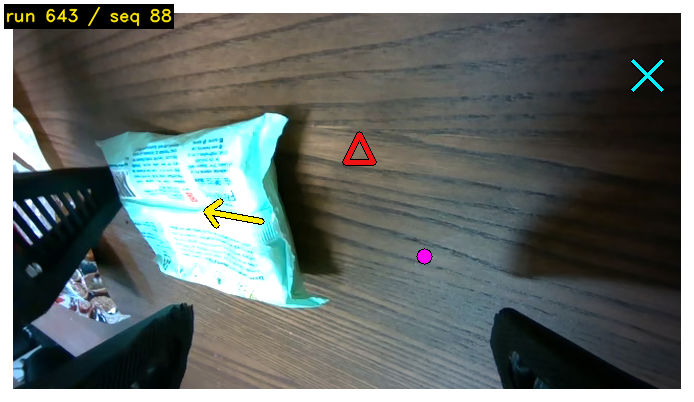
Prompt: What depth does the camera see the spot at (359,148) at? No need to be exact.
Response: 4 inches

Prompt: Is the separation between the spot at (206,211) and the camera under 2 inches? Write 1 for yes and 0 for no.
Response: 0

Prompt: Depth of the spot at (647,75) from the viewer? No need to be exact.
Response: 3 inches

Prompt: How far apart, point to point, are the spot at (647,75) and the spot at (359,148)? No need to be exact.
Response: 3 inches

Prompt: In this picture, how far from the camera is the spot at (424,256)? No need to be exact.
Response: 5 inches

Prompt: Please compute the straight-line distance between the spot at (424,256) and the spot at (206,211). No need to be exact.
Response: 3 inches

